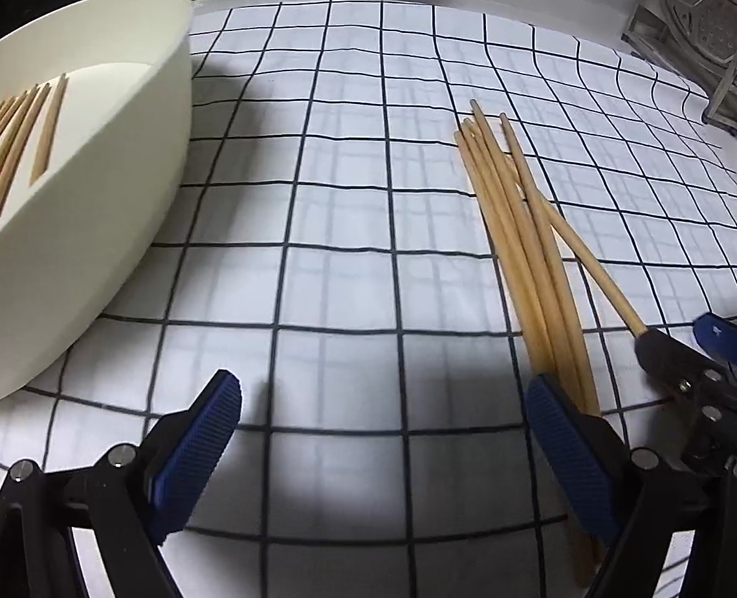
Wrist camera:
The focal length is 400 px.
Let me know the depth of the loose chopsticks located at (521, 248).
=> Roughly 175 millimetres.
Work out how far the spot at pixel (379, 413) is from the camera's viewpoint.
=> Roughly 137 millimetres.
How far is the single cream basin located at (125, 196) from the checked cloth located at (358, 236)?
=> Roughly 101 millimetres.
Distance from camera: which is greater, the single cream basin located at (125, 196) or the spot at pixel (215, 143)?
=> The spot at pixel (215, 143).
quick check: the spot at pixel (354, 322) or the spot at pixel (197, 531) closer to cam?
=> The spot at pixel (197, 531).
